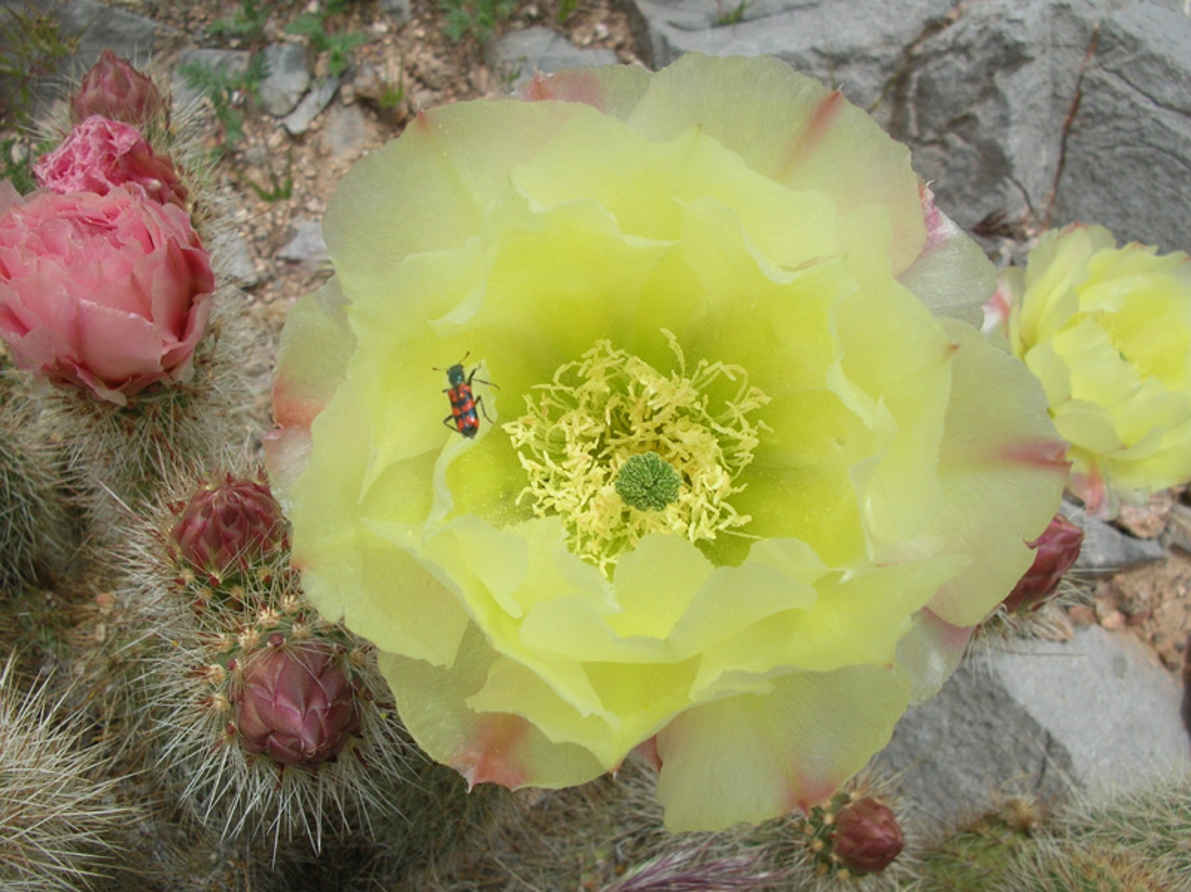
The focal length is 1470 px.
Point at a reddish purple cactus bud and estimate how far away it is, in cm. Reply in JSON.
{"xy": [295, 703], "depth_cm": 16.9}
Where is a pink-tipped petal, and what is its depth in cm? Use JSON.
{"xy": [774, 746], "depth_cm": 15.4}
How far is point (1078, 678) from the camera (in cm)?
28.7
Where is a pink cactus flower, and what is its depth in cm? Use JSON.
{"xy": [109, 164], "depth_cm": 20.2}
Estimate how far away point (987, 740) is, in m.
0.280
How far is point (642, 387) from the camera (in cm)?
18.3
